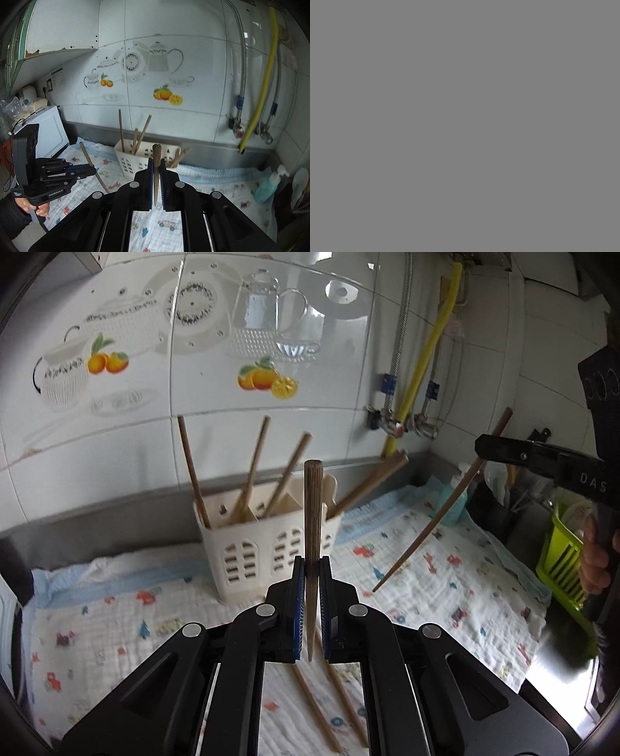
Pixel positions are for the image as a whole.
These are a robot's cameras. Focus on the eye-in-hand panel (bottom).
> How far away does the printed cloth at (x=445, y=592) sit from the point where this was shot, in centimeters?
It's about 35.3 cm away.
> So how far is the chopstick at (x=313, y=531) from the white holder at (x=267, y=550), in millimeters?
roughly 183 mm
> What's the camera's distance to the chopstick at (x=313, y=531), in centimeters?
Maybe 10.8 cm.
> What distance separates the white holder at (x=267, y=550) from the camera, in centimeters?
The depth is 27.7 cm.
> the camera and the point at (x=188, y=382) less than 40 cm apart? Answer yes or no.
yes
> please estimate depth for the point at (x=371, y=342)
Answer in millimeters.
Roughly 368 mm.
